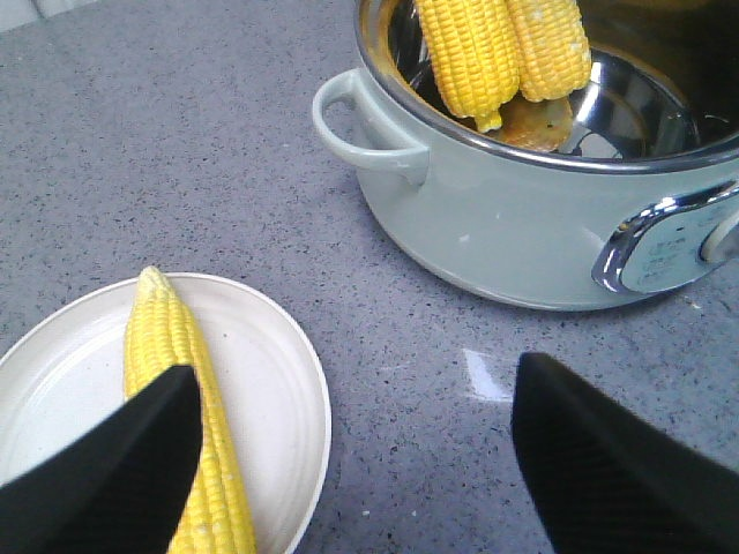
> Locate the corn relative to the gripper fingertips. Express the answer as x, y, z in inches on the camera axes x forward, y right, z up.
(8.3, 2.5, 6.1)
